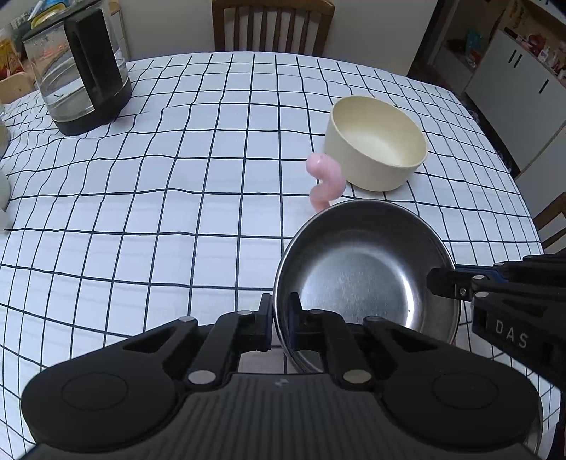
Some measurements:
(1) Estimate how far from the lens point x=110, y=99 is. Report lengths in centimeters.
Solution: 26.6
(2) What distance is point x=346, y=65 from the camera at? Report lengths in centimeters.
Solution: 41.6
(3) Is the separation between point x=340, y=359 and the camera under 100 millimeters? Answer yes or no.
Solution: Yes.
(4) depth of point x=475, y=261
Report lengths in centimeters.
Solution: 25.1
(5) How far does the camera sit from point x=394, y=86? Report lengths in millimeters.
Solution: 403
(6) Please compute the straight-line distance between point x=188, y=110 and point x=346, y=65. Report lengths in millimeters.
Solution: 313
